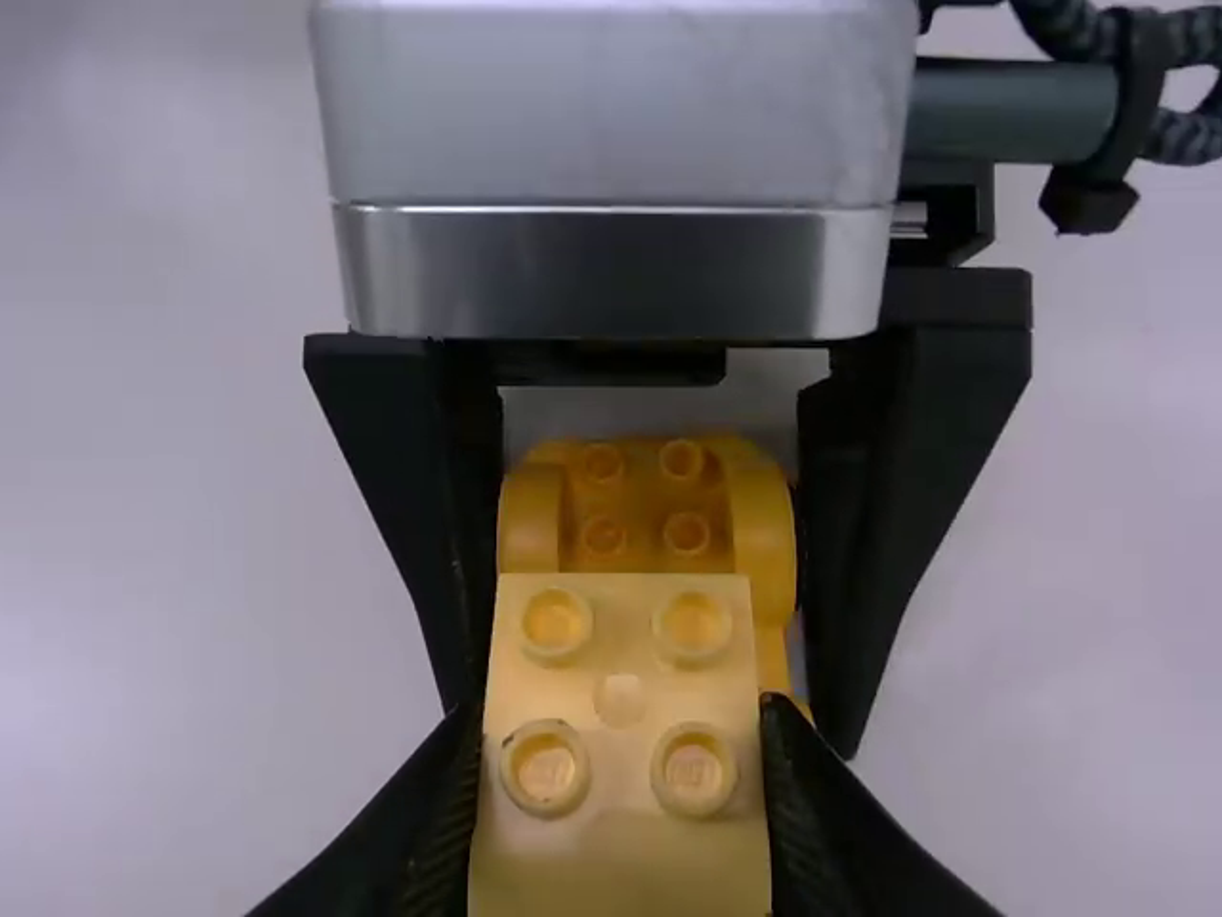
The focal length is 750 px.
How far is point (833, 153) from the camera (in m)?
0.076
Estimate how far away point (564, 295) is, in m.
0.083
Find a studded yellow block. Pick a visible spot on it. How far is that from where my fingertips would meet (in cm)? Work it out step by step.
Where the fingertips would meet: at (618, 742), depth ≈ 9.5 cm
Studded yellow block: at (621, 791), depth ≈ 8.1 cm
Ahead = object depth − fingertip depth = 8.1 − 9.5 = -1.4 cm
Right of the fingertips ≈ 0.0 cm
Down from the fingertips ≈ 0.0 cm
Straight-line distance = √(ahead² + right² + down²) = √((-1.4)² + 0.0² + 0.0²) = 1.4 cm
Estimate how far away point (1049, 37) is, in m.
0.094
